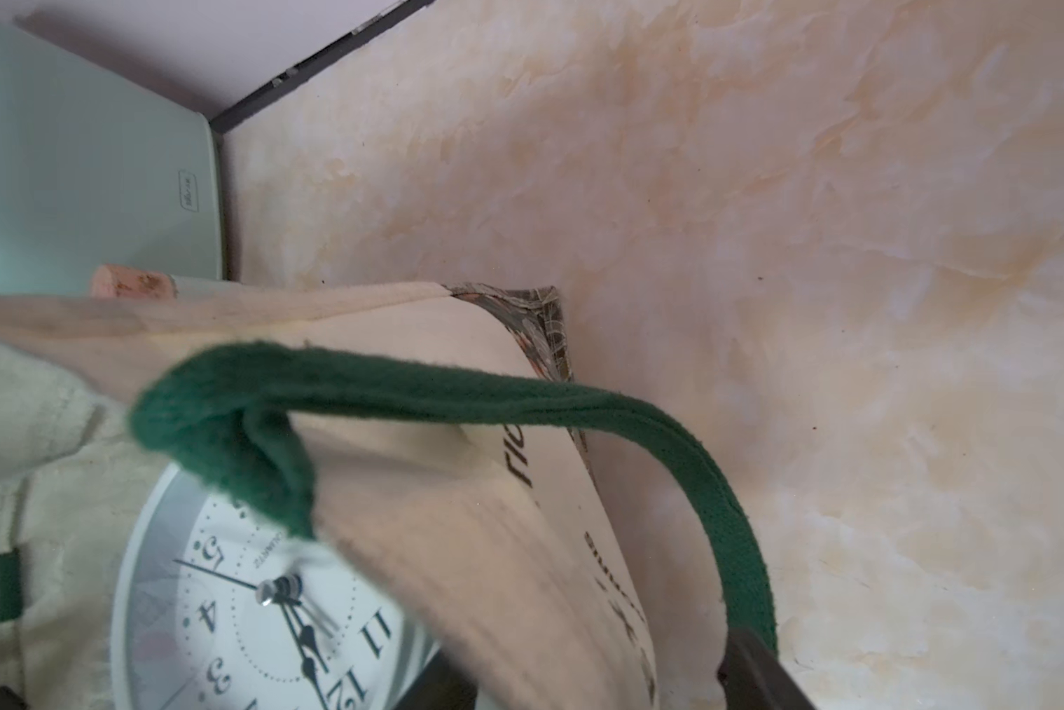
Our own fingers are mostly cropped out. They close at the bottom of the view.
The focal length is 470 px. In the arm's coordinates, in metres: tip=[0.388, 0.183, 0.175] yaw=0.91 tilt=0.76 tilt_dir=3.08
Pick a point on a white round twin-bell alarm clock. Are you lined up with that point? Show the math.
White round twin-bell alarm clock: pixel (269, 658)
Going straight down, the gripper lands at: (755, 544)
Error right in the image ≈ -0.109 m
Error up in the image ≈ -0.018 m
Image right, in the arm's axes = (cos(yaw), sin(yaw)) = (cos(0.91), sin(0.91)) = (0.614, 0.790)
Image up, in the arm's axes = (-sin(yaw), cos(yaw)) = (-0.790, 0.614)
Move = error right · image right + error up · image up = -0.109 · (0.614, 0.790) + (-0.018) · (-0.790, 0.614) = (-0.053, -0.097) m
Goal = tip + move = (0.388, 0.183) + (-0.053, -0.097) = (0.335, 0.086) m
Distance to move = √((-0.053)² + (-0.097)²) = 0.111 m
Lined up (within 0.02 m)? 0.111 ≥ 0.02, so no
